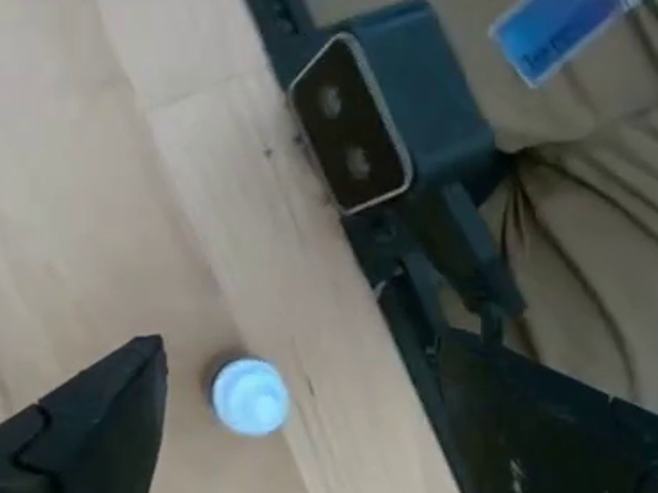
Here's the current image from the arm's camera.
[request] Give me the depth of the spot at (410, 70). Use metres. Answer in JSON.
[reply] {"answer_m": 0.136}
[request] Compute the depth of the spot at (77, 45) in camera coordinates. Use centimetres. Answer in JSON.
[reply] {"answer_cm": 16.2}
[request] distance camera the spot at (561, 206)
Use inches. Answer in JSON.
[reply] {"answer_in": 21.3}
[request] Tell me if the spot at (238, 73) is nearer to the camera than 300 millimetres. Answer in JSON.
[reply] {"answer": true}
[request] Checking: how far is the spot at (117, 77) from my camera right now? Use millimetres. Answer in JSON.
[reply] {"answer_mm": 165}
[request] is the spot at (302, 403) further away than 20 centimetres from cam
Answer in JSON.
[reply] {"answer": false}
